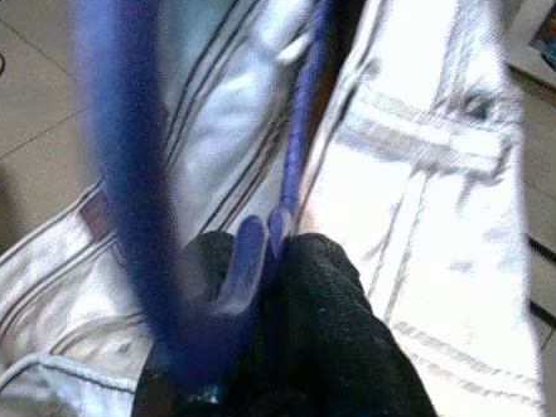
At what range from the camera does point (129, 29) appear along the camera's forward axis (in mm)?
71

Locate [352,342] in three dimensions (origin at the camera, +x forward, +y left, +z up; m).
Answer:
(0.064, -0.009, -0.017)

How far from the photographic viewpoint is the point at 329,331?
0.066 meters

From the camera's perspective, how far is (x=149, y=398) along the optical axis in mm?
67

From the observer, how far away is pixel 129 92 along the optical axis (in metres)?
0.073

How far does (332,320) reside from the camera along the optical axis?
0.067 meters

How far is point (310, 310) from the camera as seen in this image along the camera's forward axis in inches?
2.73

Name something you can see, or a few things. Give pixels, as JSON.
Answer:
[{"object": "hanger", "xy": [129, 173]}]

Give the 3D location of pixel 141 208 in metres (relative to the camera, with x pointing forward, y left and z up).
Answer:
(0.076, 0.021, 0.000)

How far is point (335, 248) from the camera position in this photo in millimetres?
85

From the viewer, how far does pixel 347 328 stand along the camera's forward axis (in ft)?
0.215
